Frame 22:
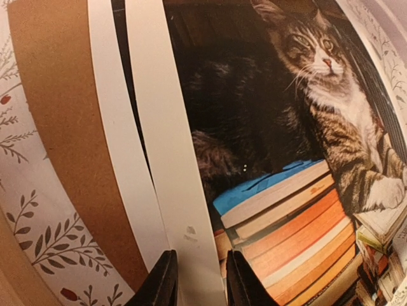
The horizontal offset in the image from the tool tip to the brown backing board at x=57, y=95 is 8cm left.
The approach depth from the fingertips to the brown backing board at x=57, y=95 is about 4cm.
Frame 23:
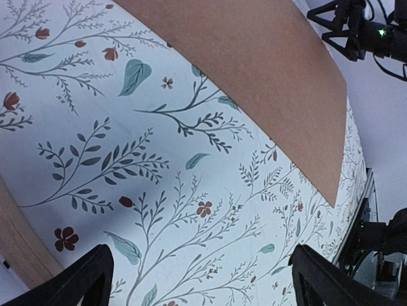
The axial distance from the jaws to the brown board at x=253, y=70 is 17cm.
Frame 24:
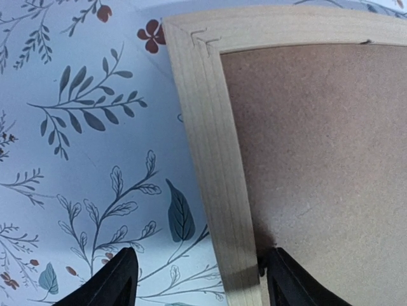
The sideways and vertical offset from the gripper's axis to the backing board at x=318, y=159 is 5cm right and 4cm up.
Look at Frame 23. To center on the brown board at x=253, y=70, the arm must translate right.
